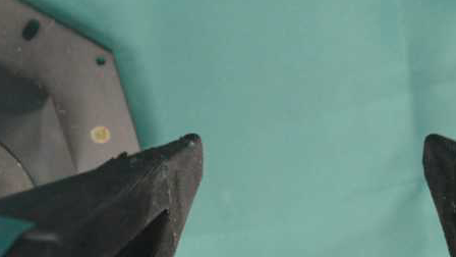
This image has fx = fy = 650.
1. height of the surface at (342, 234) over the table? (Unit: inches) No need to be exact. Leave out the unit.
0
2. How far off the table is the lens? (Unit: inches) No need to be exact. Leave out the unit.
15
